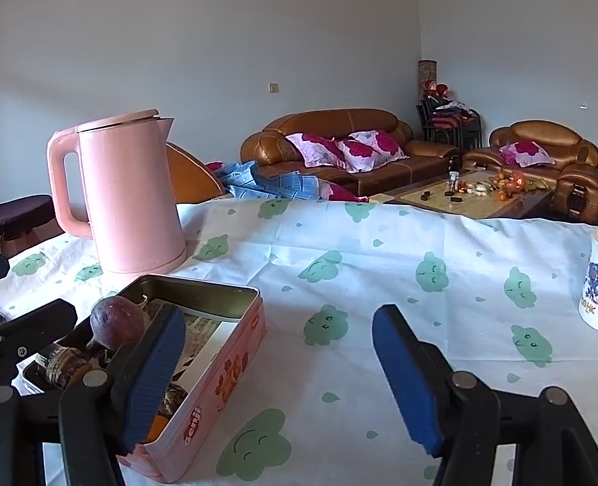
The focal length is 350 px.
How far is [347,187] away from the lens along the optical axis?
2369 millimetres

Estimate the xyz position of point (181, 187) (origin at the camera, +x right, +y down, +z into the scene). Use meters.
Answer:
(-0.482, -0.227, 1.346)

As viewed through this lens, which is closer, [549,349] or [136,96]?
[549,349]

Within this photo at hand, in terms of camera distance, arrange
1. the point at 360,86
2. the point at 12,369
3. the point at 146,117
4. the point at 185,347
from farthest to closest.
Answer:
the point at 360,86 → the point at 146,117 → the point at 185,347 → the point at 12,369

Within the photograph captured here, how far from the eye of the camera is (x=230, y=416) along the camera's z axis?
0.242 m

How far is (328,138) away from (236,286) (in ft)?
9.225

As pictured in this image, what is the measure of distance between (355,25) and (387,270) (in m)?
3.759

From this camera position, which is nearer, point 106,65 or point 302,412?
point 302,412

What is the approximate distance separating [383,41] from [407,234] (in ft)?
13.222

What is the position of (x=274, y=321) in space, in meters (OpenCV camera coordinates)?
(-0.026, 0.084, 0.359)

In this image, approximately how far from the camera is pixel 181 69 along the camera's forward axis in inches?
91.28

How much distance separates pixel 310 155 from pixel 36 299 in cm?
233.2

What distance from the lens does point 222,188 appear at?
1.392 meters

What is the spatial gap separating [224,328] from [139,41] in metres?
2.566

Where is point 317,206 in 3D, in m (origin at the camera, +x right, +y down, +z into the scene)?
(0.028, -0.055, 0.518)

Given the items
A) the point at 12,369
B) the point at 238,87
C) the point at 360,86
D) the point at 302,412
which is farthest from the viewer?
the point at 360,86

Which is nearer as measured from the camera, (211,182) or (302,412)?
(302,412)

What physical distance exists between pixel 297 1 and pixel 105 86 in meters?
2.011

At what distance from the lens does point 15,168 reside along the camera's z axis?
1.741m

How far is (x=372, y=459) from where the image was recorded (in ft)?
0.657

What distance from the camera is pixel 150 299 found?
1.241 ft

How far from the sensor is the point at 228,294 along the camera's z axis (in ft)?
1.148

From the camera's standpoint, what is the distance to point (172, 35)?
2182 mm
